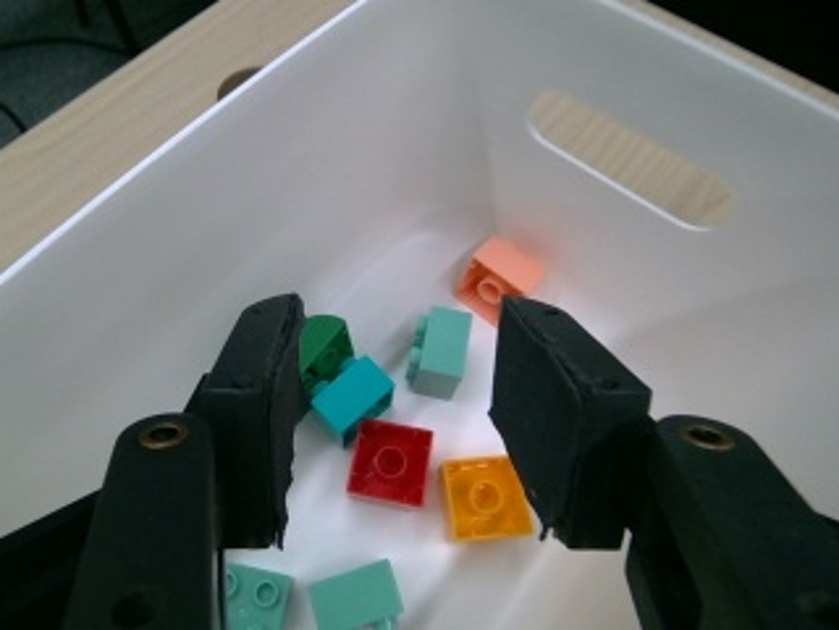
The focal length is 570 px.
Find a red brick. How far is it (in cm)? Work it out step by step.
Location: (389, 463)
Opposite edges: (384, 499), (397, 427)
Apparent size = sqrt((397 - 384)^2 + (499 - 427)^2) = 73 px
Actual size ≈ 3.0 cm
Depth = focal length * actual size / apparent size = 570 * 3.0 / 73 = 23.4 cm
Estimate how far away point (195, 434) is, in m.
0.069
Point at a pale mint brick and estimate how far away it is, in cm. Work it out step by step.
Location: (439, 350)
Opposite edges: (432, 394), (446, 309)
Apparent size = sqrt((446 - 432)^2 + (394 - 309)^2) = 86 px
Actual size ≈ 4.0 cm
Depth = focal length * actual size / apparent size = 570 * 4.0 / 86 = 26.5 cm
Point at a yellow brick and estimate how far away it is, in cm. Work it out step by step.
Location: (486, 500)
Opposite edges: (481, 458), (492, 539)
Apparent size = sqrt((492 - 481)^2 + (539 - 458)^2) = 82 px
Actual size ≈ 3.1 cm
Depth = focal length * actual size / apparent size = 570 * 3.1 / 82 = 21.5 cm
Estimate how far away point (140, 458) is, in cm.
6.5
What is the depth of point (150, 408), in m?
0.221
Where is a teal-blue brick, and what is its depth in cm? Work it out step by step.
Location: (352, 397)
Opposite edges: (323, 423), (384, 370)
Apparent size = sqrt((384 - 323)^2 + (423 - 370)^2) = 81 px
Actual size ≈ 3.4 cm
Depth = focal length * actual size / apparent size = 570 * 3.4 / 81 = 23.9 cm
